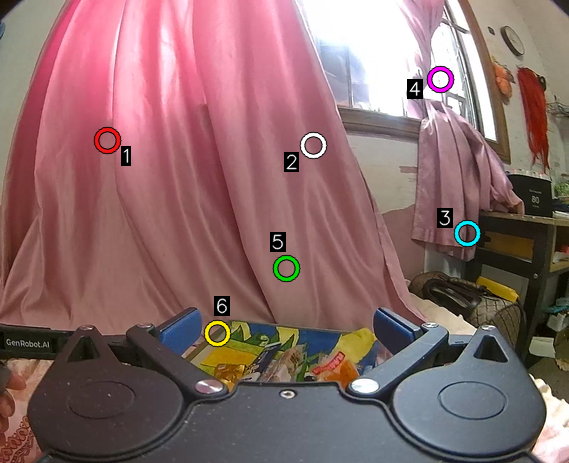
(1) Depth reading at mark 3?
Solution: The camera is separated from mark 3 by 28.2 in.
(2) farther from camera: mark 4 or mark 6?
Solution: In this photo, of mark 4 and mark 6, the more distant one is mark 4.
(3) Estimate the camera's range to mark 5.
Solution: The range from the camera to mark 5 is 23.5 in.
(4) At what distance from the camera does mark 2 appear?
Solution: The distance between the lens and mark 2 is 23.4 in.
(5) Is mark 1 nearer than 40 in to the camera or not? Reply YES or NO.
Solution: YES
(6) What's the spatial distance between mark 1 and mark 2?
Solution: The actual distance between mark 1 and mark 2 is close to 22.5 in.
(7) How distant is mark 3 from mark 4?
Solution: A straight line from mark 4 to mark 3 would be 24.4 in long.
